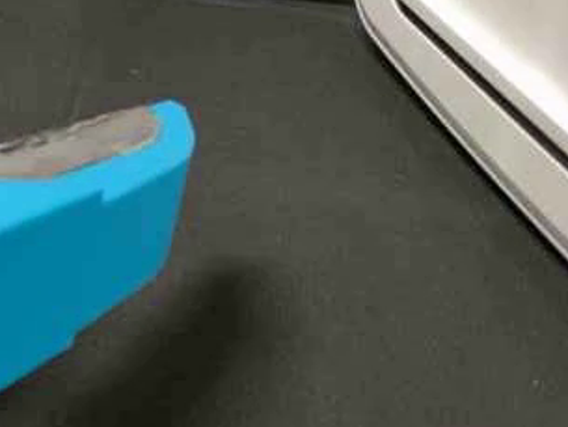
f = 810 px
Relative to pixel 256,172, pixel 360,6 is further back by 2.1 inches.
How much farther pixel 386,13 is than pixel 166,321 from the camera: 3.1 inches.
The depth of pixel 520,418 is 8.0 inches.
The distance from the camera to pixel 161,392 is 7.4 inches.
